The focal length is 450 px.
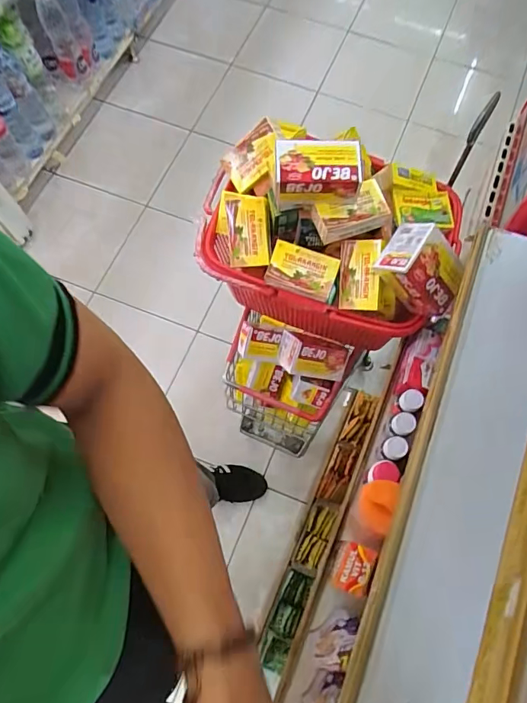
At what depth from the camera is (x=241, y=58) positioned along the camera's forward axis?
2.23m

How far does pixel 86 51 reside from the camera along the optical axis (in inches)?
81.11

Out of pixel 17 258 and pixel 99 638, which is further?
pixel 99 638

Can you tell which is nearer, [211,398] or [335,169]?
[335,169]

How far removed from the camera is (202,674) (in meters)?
0.28

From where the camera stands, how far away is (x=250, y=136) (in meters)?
0.74

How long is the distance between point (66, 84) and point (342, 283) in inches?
80.69

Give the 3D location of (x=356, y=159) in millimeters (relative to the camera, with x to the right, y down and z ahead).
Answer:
(127, -256, 628)

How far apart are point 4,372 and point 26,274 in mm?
60

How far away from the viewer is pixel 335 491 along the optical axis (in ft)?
3.95

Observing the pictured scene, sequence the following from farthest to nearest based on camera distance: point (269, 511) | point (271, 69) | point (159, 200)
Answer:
point (271, 69)
point (159, 200)
point (269, 511)

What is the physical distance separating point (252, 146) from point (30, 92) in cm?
147.7

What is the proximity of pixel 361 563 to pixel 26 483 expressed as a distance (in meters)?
0.45

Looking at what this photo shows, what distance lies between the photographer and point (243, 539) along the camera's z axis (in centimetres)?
136.1

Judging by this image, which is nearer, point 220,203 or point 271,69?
point 220,203

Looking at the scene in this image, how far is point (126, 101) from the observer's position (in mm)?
2306

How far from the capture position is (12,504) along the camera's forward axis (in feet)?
0.93

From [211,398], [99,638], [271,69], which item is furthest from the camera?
[271,69]

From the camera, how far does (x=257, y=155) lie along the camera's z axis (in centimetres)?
75.0

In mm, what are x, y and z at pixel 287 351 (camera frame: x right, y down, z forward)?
(49, 1, 878)

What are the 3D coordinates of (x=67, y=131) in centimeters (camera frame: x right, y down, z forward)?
(-81.6, -91.4, 203.2)

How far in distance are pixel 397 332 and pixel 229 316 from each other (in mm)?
956

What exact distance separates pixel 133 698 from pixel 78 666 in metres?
0.12
